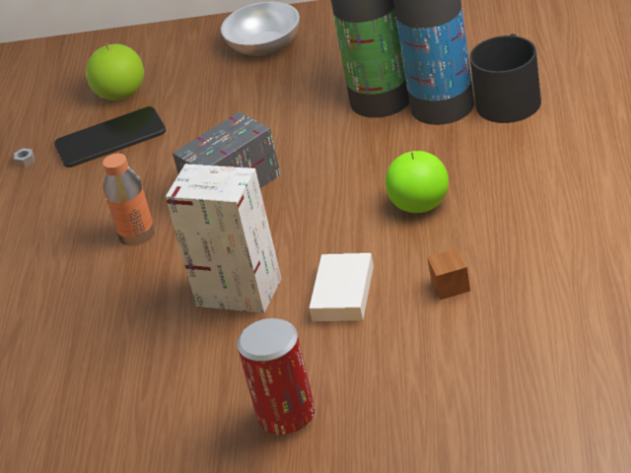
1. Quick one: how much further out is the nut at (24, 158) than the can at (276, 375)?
1.8 feet
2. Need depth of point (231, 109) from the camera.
7.6 feet
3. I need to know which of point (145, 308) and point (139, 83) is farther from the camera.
point (139, 83)
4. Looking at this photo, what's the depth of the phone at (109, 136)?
7.6 feet
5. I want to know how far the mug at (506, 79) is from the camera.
7.0 feet
